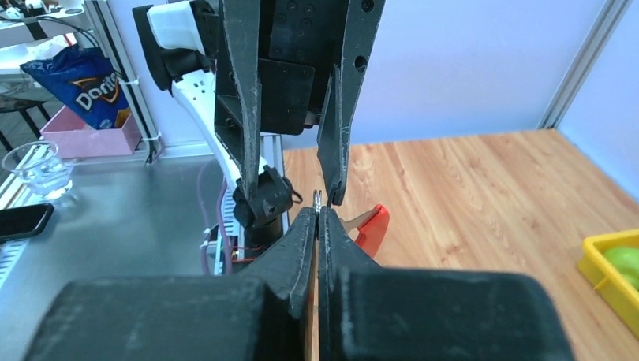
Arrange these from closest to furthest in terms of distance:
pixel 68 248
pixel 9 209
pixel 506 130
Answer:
pixel 68 248 < pixel 9 209 < pixel 506 130

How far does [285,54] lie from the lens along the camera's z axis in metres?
0.205

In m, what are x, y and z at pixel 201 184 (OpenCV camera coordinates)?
(-0.250, 0.008, 0.716)

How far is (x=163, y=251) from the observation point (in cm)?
59.0

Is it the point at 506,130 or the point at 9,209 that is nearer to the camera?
the point at 9,209

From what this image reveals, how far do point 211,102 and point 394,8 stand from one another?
0.417m

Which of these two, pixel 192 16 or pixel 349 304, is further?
pixel 192 16

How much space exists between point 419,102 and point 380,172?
217 millimetres

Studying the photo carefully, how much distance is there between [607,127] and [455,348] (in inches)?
38.53

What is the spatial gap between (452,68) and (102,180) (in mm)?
816

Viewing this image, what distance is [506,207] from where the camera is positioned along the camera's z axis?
2.212 feet

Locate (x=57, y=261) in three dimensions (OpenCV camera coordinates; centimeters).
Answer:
(-44.8, 13.9, 57.2)

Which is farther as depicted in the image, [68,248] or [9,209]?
[9,209]

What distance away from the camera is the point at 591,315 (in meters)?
0.515

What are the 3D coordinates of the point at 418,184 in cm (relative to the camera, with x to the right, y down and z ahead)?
(21.1, 0.8, 72.3)

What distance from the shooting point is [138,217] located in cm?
64.6

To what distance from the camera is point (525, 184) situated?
28.55 inches

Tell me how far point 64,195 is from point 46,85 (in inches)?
8.63

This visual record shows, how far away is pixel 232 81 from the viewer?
0.667 ft

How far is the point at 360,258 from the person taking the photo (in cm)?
9.1

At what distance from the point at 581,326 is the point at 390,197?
0.360m

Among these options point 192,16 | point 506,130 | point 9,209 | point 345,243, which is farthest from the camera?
point 506,130

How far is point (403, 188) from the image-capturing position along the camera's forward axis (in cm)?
71.2
